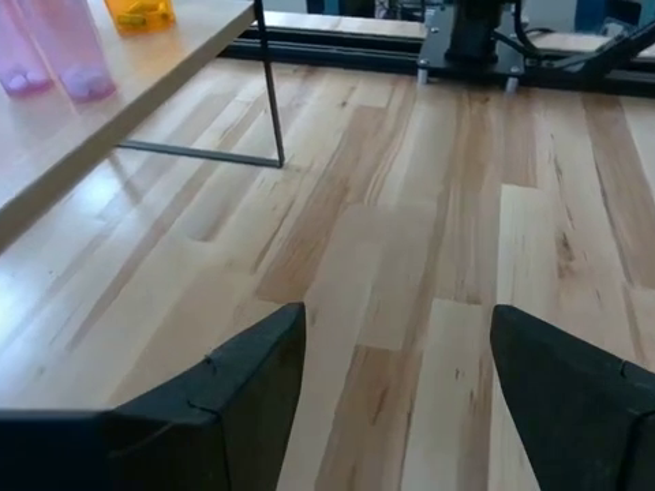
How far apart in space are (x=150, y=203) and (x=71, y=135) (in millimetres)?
204

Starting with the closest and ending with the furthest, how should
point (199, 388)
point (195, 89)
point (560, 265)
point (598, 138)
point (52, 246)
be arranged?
point (199, 388) < point (560, 265) < point (52, 246) < point (598, 138) < point (195, 89)

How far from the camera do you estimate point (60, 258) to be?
0.369m

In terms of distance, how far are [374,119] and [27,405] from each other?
39.2cm

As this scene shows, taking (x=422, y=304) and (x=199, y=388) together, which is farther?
(x=422, y=304)

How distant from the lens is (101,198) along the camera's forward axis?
42.1 centimetres

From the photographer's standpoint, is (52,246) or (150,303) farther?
(52,246)

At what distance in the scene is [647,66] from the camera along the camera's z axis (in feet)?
1.647

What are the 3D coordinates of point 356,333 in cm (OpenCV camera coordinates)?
(2.0, 5.9, 29.6)

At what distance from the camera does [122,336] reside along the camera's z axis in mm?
311

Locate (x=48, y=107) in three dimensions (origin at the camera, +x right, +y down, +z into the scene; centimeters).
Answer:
(-13.9, -6.9, 23.3)

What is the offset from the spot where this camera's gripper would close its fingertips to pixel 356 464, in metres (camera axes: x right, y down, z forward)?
(-0.004, 0.099, 0.129)

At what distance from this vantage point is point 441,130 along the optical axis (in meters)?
0.465

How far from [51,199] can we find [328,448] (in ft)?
0.600

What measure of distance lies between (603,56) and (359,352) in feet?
1.474

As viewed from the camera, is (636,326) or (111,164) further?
(111,164)

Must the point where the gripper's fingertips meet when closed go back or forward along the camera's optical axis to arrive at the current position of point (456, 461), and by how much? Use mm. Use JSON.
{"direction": "forward", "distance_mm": 124}

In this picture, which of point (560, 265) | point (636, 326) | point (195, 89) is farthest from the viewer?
point (195, 89)

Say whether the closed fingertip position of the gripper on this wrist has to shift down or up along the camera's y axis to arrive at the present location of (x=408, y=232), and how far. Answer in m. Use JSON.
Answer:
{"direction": "up", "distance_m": 0.031}

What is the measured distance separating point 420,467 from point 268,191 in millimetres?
266

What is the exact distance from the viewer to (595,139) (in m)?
0.433

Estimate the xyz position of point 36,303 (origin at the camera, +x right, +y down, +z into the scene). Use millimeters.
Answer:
(-210, 42, 337)

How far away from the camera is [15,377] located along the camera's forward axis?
0.295 metres

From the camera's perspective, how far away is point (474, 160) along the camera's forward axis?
0.423m

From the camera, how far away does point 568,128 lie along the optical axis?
451 millimetres

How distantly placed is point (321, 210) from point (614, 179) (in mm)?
274

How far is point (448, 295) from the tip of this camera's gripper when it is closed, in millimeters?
215
